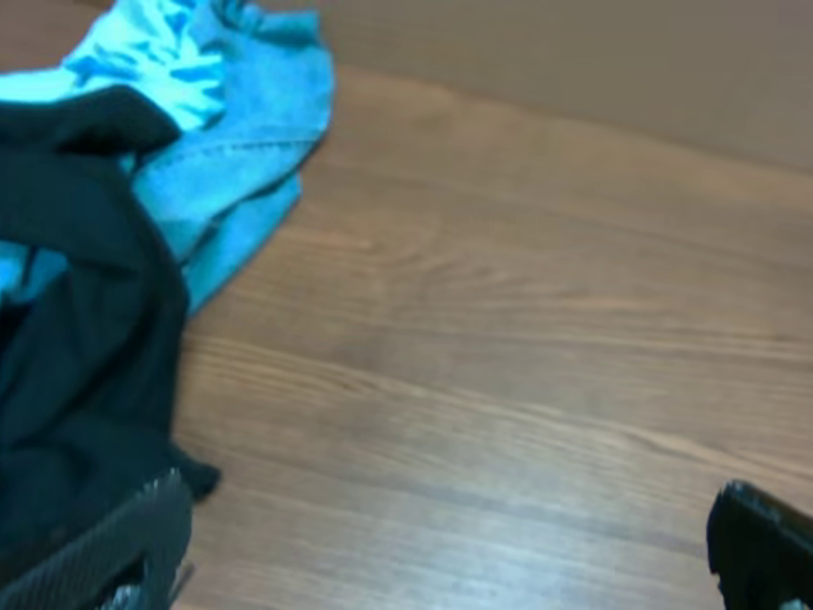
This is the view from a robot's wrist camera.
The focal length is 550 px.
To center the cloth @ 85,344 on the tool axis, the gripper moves 197 millimetres to the left and 75 millimetres down.
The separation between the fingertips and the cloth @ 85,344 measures 278 millimetres.
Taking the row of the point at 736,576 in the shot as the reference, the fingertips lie above it.
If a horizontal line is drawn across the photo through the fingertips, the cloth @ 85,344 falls above it.
